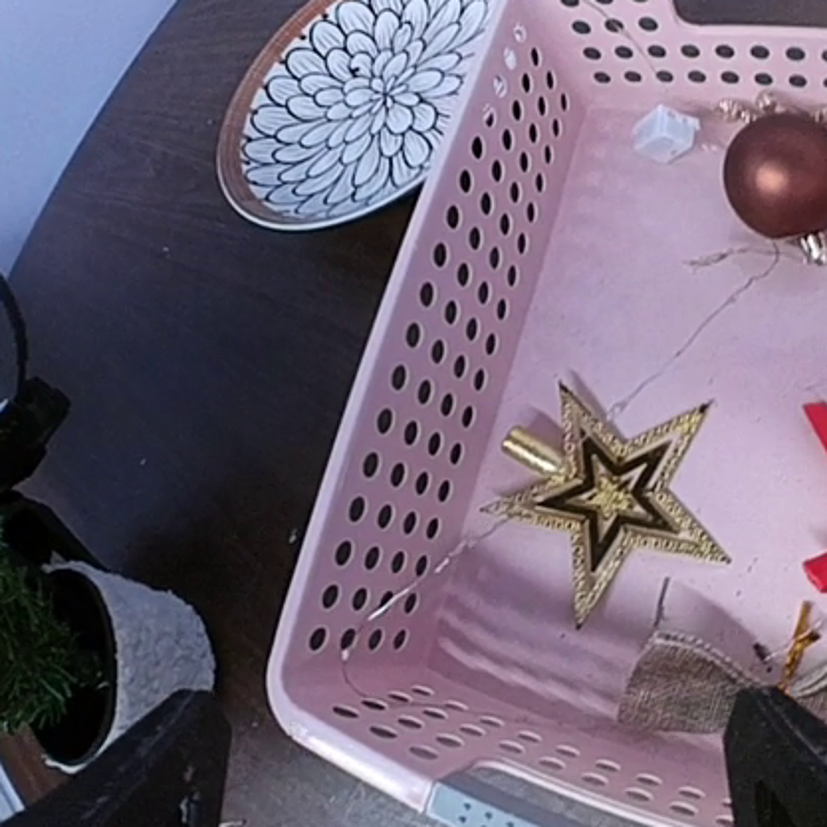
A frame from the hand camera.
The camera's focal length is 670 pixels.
If this photo were flipped upside down, would the brown ball appear above the gold star?
No.

Turn this picture upside down. Is the gold star then on the right or left of the brown ball?
Right.

Which direction should a lid resting on the brown ball be shifted in the image to cover the gold star instead, left or right?
Left.

In the camera's view, which way, right or left, should the burlap bow be pushed to move it away from the gripper?
Right.

